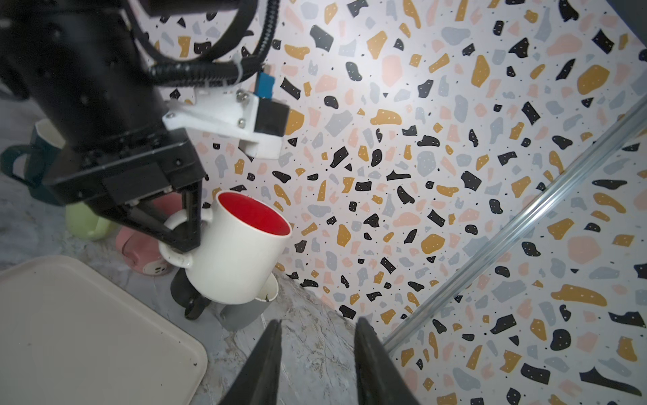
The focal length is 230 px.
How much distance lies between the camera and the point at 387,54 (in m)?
0.533

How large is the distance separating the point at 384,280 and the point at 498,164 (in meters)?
0.422

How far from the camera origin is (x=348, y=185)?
618mm

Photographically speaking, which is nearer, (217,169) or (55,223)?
(55,223)

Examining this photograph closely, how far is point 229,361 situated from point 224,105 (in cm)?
38.9

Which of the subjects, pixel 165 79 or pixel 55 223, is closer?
pixel 165 79

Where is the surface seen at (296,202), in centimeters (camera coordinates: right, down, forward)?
(-7.6, -0.1, 63.3)

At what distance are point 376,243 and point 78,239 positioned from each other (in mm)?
630

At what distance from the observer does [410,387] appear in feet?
2.039

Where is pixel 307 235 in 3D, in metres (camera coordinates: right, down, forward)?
(-0.047, 0.090, 0.659)

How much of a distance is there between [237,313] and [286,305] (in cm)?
19.8

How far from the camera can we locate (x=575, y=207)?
22.04 inches

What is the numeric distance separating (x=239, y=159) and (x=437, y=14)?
1.865 ft

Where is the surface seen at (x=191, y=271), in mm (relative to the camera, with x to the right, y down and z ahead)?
(-124, 60, 211)

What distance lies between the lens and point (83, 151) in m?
0.125

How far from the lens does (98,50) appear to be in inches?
4.23

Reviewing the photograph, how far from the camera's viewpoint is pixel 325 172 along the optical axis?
609mm

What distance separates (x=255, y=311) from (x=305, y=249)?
290mm

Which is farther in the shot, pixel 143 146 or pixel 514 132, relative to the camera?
pixel 514 132

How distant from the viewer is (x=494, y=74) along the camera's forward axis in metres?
0.544

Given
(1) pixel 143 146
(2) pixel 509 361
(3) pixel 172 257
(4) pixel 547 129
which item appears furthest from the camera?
(4) pixel 547 129

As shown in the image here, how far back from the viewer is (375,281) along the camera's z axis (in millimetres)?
695

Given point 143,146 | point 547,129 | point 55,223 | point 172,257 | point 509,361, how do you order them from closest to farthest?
1. point 143,146
2. point 172,257
3. point 55,223
4. point 509,361
5. point 547,129
